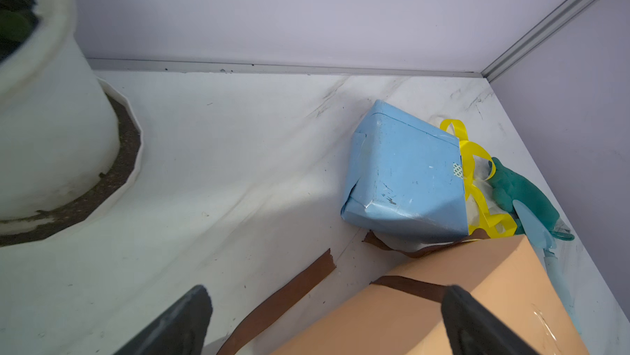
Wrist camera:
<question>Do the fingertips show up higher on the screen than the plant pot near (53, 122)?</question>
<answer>No.</answer>
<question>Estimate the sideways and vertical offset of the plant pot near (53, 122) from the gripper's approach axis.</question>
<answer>17.3 cm to the left; 4.5 cm up.</answer>
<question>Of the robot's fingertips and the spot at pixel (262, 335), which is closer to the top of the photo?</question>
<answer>The robot's fingertips.</answer>
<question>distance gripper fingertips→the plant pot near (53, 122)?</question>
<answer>19.6 cm.</answer>
